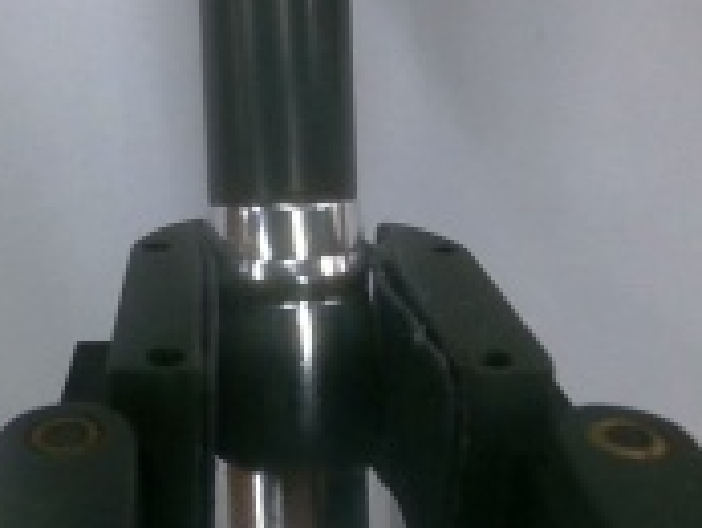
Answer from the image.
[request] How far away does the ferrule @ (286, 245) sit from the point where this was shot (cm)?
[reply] 8.2 centimetres
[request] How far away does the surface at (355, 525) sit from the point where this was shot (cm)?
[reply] 8.8 centimetres
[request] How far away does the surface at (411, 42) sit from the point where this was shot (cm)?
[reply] 13.5 centimetres
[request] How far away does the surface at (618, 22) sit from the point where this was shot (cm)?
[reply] 13.9 centimetres
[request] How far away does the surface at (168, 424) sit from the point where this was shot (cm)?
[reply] 7.1 centimetres
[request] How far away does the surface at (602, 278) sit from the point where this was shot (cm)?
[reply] 13.7 centimetres
